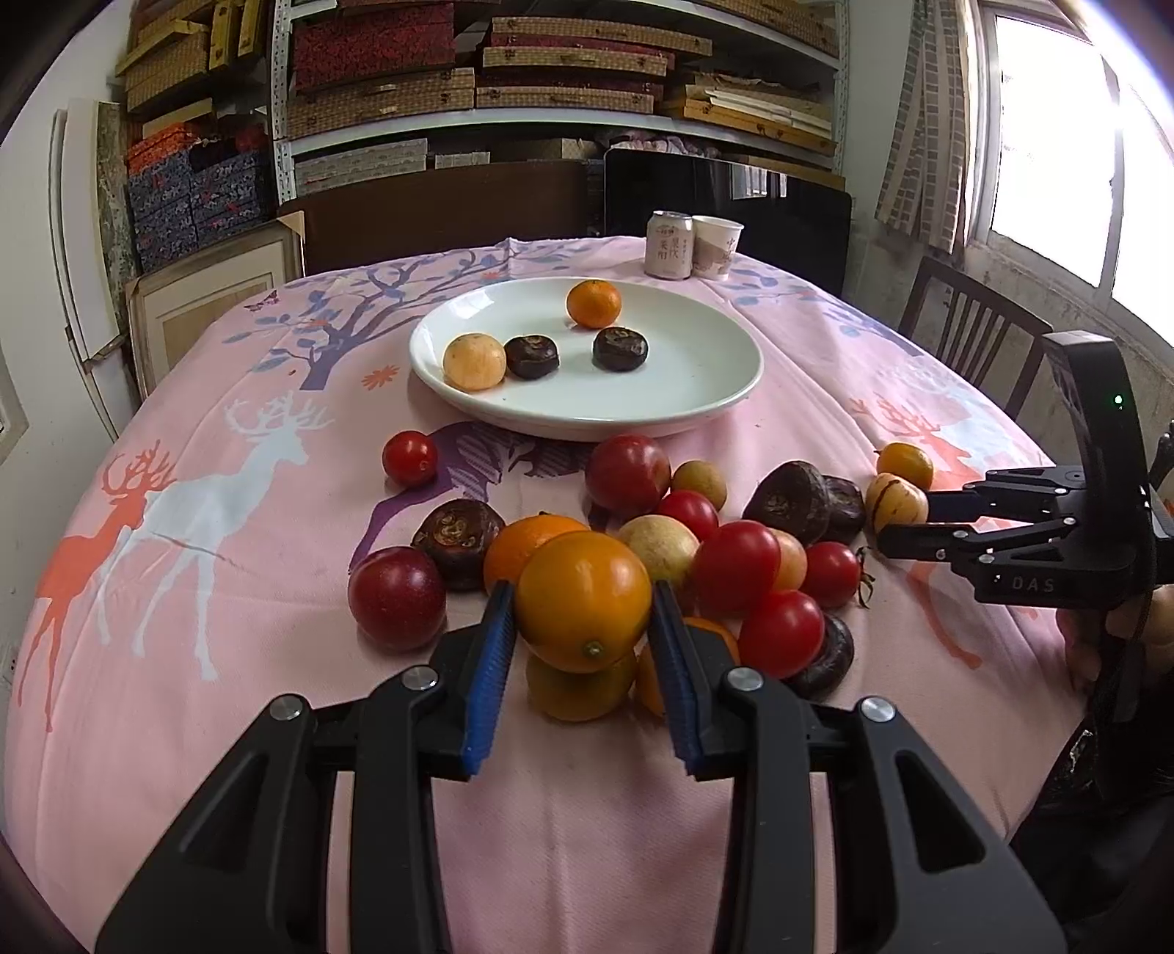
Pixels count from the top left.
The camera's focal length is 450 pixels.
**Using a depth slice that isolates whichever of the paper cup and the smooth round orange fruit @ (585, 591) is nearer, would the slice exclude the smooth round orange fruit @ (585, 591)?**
No.

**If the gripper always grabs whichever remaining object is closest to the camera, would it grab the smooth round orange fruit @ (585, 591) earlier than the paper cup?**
Yes.

